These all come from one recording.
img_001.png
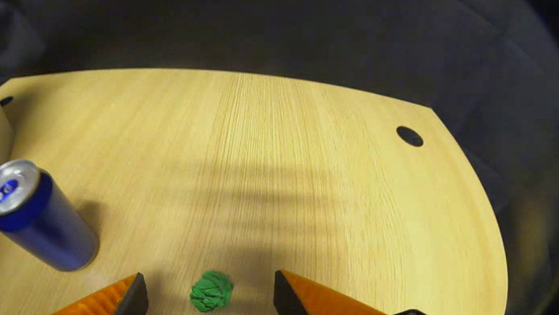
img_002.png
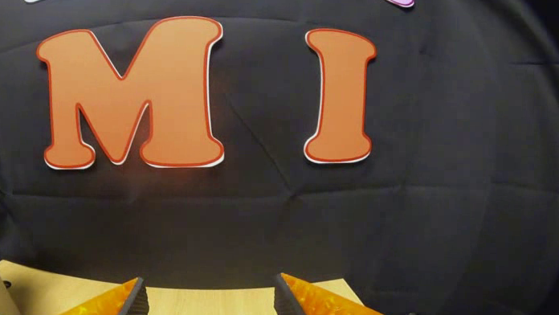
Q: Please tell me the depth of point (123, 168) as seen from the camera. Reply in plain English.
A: 0.416m or so.
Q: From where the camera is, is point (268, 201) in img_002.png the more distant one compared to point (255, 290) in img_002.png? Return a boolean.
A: false
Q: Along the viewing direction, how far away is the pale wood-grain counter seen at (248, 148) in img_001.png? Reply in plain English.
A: Close to 0.311m.
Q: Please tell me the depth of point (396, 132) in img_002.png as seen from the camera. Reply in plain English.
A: 0.568m or so.
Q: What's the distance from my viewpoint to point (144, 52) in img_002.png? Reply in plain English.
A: Somewhere near 0.373m.
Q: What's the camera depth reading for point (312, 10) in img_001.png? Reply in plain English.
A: That's 0.378m.
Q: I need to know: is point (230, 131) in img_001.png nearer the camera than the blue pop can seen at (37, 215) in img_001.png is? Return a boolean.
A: false
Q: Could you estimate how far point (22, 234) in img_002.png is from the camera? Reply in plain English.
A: Estimated at 0.379m.
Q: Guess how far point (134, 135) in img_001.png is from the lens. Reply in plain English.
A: Its depth is about 0.294m.
